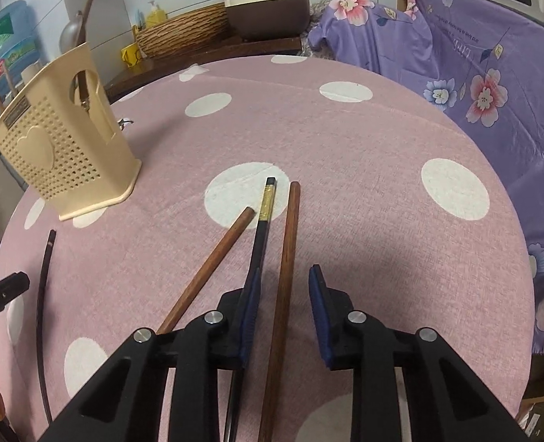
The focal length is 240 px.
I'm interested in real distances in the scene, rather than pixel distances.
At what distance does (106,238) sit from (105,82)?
0.951 m

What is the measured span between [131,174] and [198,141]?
0.081 m

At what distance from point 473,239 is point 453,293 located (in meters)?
0.048

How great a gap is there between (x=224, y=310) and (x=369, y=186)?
0.139 metres

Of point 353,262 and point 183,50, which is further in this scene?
point 183,50

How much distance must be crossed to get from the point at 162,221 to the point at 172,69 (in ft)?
2.145

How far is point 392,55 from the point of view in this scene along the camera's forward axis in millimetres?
477

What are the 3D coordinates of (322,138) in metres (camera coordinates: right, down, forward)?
(0.047, -0.077, 0.211)

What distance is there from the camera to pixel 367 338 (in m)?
0.064

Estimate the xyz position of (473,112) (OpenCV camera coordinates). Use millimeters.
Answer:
(503, -270, 392)

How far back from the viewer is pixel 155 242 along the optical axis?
17.1cm

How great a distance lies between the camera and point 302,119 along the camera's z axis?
0.235 m

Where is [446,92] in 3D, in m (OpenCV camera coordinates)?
(0.532, -0.392, 0.505)

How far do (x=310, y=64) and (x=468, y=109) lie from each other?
1.482 ft

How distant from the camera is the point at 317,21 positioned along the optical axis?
1.700ft

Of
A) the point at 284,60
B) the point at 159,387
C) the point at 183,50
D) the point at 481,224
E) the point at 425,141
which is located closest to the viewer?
the point at 159,387

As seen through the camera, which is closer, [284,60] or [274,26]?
[284,60]

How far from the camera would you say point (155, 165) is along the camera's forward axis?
0.756ft

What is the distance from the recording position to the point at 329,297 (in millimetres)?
89

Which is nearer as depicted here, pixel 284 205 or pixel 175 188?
pixel 284 205

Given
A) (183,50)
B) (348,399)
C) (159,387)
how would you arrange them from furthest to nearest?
(183,50), (348,399), (159,387)

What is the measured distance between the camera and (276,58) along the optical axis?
15.25 inches

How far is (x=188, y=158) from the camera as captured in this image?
22.6 centimetres
